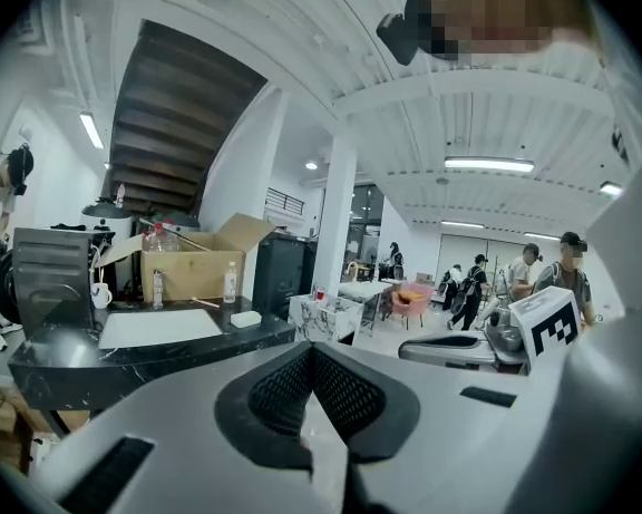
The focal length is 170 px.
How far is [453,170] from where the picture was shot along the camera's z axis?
2361 mm

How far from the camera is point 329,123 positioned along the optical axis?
1.617 meters

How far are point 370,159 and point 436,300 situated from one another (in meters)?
4.000

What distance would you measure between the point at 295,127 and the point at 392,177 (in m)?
2.099

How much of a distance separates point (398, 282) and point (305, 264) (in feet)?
8.441

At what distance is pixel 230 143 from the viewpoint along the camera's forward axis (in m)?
1.797

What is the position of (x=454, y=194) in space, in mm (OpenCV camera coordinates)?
(3081, -1444, 3199)

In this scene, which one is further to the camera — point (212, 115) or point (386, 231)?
point (386, 231)

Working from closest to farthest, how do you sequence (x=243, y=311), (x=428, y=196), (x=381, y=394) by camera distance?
(x=381, y=394) → (x=243, y=311) → (x=428, y=196)

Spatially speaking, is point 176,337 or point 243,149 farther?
point 243,149

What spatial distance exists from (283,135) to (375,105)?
1.874 meters

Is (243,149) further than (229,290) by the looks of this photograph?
Yes

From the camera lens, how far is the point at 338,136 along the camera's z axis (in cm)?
184.2

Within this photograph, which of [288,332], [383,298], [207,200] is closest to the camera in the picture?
[288,332]

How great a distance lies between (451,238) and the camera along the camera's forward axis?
5035mm

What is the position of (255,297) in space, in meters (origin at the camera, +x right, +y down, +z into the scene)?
(-0.613, 0.379, 1.499)

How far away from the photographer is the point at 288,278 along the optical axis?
1.653 metres

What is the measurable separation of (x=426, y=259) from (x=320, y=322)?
18.338ft

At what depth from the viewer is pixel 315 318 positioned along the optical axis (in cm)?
121.4

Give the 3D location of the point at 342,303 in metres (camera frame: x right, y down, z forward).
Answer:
(0.205, 0.439, 1.539)

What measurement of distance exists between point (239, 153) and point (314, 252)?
143.5 centimetres

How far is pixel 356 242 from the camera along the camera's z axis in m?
5.494

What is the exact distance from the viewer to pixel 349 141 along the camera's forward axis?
1781 mm
